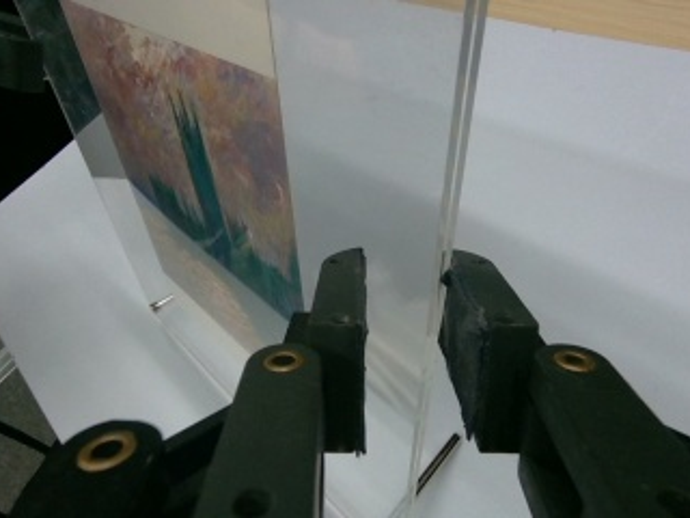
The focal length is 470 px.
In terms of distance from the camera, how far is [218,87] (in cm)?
13.6

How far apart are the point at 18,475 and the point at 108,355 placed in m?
1.24

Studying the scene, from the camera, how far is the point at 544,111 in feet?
1.16

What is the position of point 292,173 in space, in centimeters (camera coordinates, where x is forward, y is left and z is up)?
(12.8, 1.4, 2.3)

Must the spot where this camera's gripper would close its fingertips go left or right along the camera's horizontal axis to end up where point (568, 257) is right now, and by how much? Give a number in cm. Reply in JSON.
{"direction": "right", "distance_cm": 12.5}

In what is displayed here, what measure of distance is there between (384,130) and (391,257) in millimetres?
28

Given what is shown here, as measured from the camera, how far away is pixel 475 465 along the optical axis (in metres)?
0.24

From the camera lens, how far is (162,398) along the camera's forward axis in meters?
0.33

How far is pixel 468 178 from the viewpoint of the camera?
0.34 m

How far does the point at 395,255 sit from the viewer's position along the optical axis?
9.9cm

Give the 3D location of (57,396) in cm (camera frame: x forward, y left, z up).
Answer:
(35.9, 21.6, -10.3)

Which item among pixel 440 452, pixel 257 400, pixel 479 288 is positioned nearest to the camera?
pixel 257 400

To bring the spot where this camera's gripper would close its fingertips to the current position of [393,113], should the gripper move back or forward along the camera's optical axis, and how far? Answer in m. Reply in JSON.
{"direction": "back", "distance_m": 0.029}

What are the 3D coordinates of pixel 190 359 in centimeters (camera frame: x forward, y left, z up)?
(33.5, 10.9, -7.1)

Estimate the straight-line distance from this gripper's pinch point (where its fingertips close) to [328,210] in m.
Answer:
0.03

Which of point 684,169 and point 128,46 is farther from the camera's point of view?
point 684,169

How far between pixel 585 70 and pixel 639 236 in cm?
15.9

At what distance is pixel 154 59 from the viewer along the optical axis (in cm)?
16.6

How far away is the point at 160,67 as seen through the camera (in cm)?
16.6

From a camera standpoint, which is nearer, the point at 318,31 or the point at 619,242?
the point at 318,31

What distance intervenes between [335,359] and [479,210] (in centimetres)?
27.3

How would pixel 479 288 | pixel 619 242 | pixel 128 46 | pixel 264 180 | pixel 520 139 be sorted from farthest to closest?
1. pixel 520 139
2. pixel 619 242
3. pixel 128 46
4. pixel 264 180
5. pixel 479 288

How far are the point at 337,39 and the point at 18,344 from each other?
435 mm

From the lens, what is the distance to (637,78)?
13.33 inches

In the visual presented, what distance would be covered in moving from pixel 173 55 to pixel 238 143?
37mm

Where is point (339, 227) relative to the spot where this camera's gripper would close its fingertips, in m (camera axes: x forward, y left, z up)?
(0.007, 0.015, 0.014)

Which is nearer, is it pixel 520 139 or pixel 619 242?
pixel 619 242
